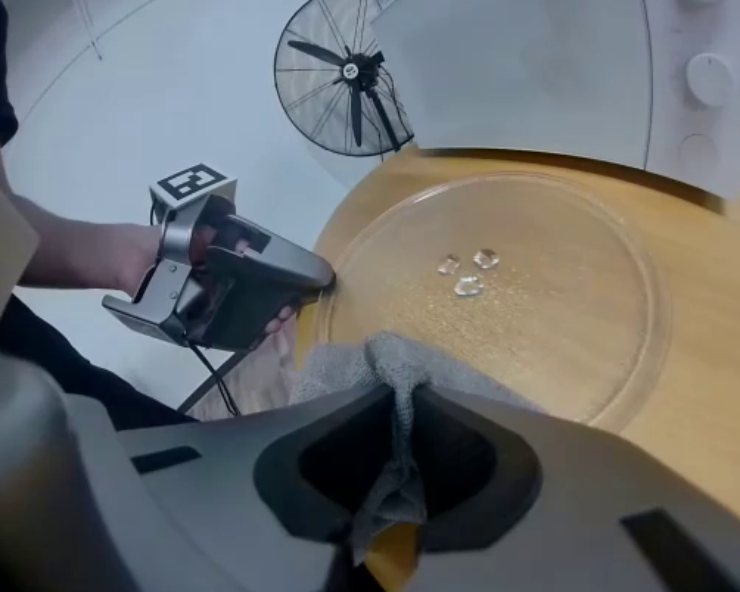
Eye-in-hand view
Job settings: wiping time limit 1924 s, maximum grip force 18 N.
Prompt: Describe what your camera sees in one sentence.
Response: A gripper holds a grey cloth by a round clear glass plate with crumbs and clear lumps on it, on a wooden table, while a person's hand holds another gripper device to the left and a black fan stands behind.

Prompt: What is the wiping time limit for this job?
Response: 1924 s

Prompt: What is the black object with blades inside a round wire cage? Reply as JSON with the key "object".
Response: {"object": "fan"}

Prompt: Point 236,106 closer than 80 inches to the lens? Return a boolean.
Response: true

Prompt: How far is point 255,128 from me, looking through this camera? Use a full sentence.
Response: Relative to the camera, point 255,128 sits at a depth of 37.0 inches.

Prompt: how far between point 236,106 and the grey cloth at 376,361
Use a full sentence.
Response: A straight line from point 236,106 to the grey cloth at 376,361 would be 55.4 inches long.

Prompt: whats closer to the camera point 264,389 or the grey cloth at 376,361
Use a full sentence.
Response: Of point 264,389 and the grey cloth at 376,361, the lower depth value goes to the grey cloth at 376,361.

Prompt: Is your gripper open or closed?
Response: It is closed on the cloth.

